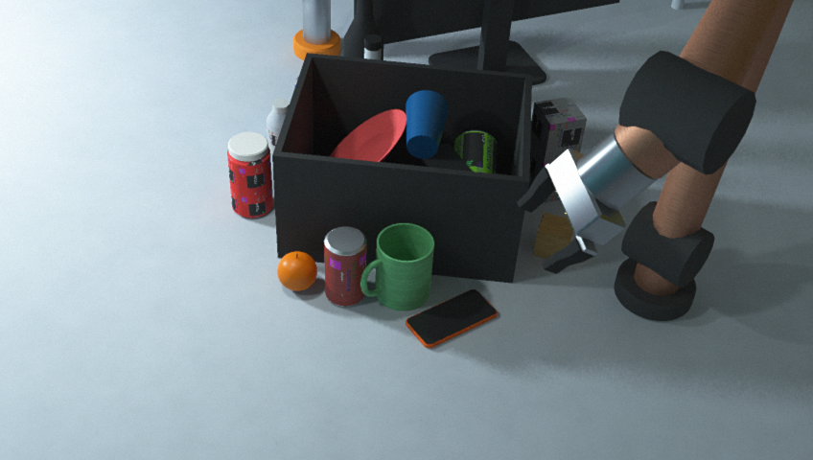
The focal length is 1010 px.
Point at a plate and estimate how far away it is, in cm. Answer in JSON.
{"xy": [373, 137], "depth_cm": 178.9}
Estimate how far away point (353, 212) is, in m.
1.63
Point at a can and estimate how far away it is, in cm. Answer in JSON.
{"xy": [344, 265], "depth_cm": 157.8}
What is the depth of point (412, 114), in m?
1.70
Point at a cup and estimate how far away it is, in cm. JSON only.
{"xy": [425, 123], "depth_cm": 167.3}
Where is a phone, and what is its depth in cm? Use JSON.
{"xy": [451, 318], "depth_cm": 162.4}
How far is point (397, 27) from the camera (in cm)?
201.3
